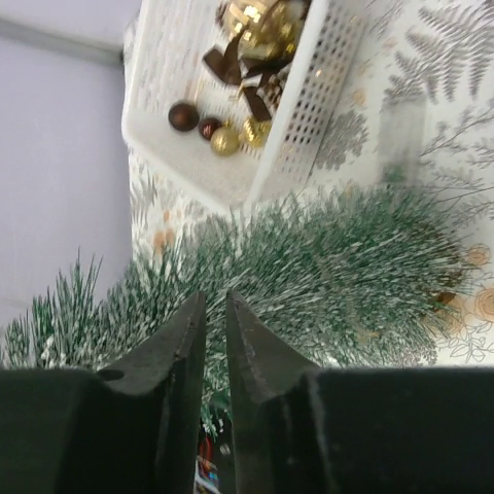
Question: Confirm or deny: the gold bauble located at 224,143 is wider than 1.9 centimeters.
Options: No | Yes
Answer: Yes

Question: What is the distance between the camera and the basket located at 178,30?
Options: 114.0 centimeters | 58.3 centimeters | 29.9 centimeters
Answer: 58.3 centimeters

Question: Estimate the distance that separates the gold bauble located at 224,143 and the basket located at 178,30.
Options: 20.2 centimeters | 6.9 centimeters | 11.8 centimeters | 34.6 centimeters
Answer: 20.2 centimeters

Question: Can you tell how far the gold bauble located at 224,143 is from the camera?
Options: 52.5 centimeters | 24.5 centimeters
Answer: 52.5 centimeters

